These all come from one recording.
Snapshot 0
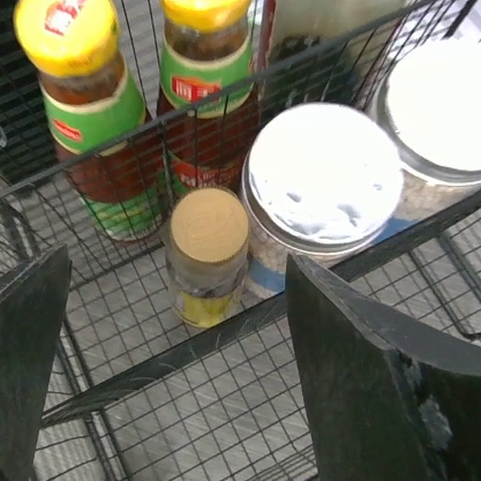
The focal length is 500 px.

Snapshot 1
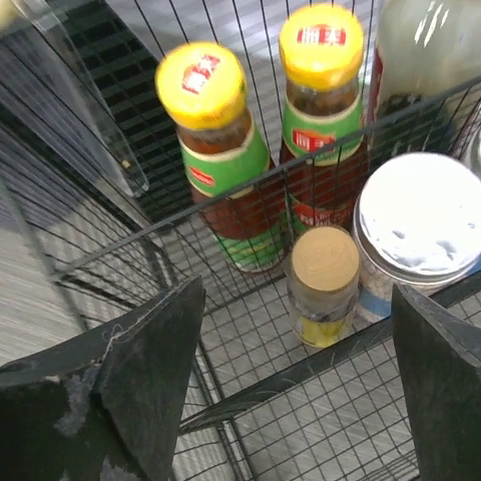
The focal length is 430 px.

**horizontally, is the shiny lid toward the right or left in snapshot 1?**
right

